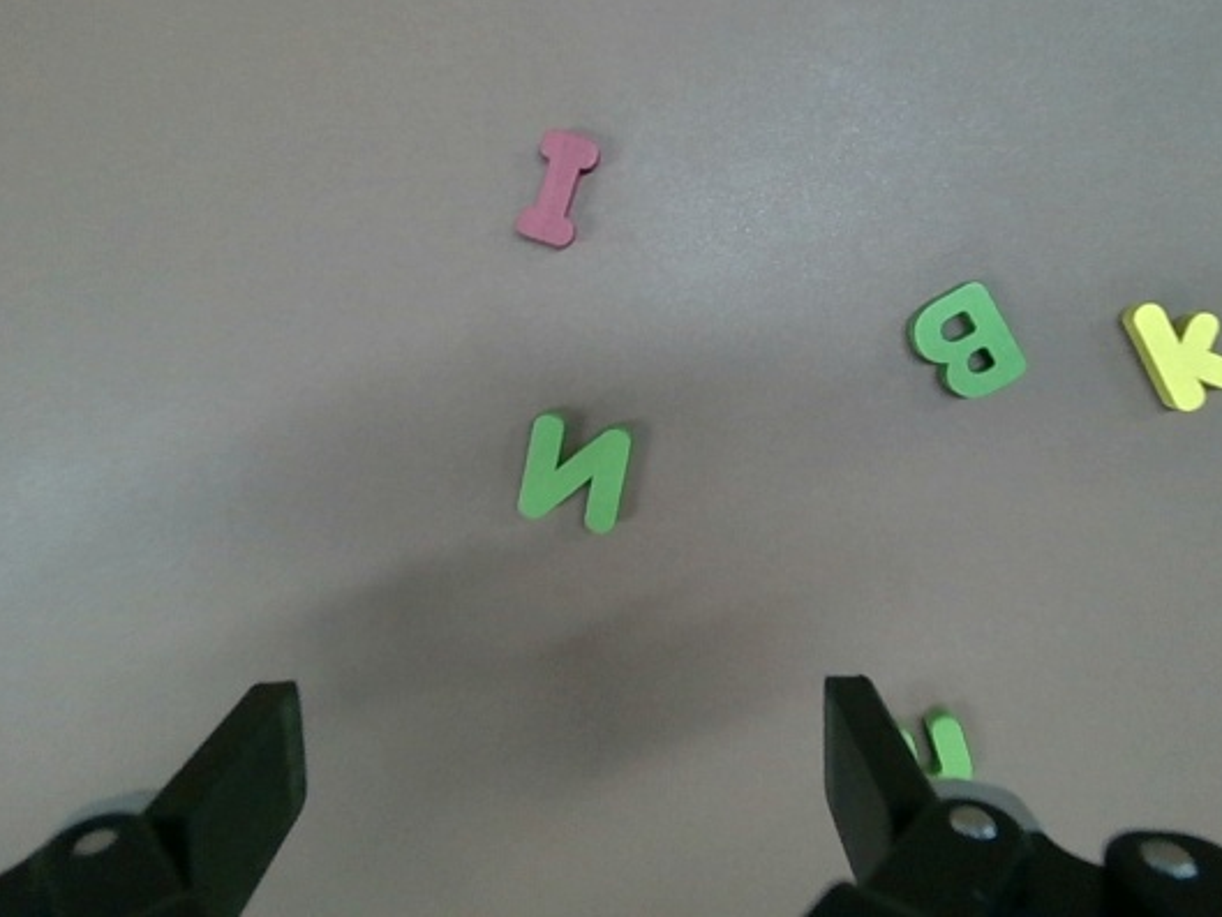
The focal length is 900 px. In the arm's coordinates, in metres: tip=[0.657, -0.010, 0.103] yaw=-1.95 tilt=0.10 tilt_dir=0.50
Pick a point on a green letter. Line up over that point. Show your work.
Green letter: pixel (601, 465)
Going straight down, the gripper lands at: (611, 544)
Gap right in the image: about -0.002 m
Gap up in the image: about 0.026 m
Image right, in the arm's axes = (cos(yaw), sin(yaw)) = (cos(-1.95), sin(-1.95)) = (-0.370, -0.929)
Image up, in the arm's axes = (-sin(yaw), cos(yaw)) = (0.929, -0.370)
Move = gap right * image right + gap up * image up = -0.002 * (-0.370, -0.929) + 0.026 * (0.929, -0.370) = (0.025, -0.008) m
New position = tip + move = (0.657, -0.010) + (0.025, -0.008) = (0.682, -0.018) m
Length of the move = sqrt(0.025^2 + (-0.008)^2) = 0.026 m
Already lined up (within 0.02 m)? 0.026 >= 0.02, so no
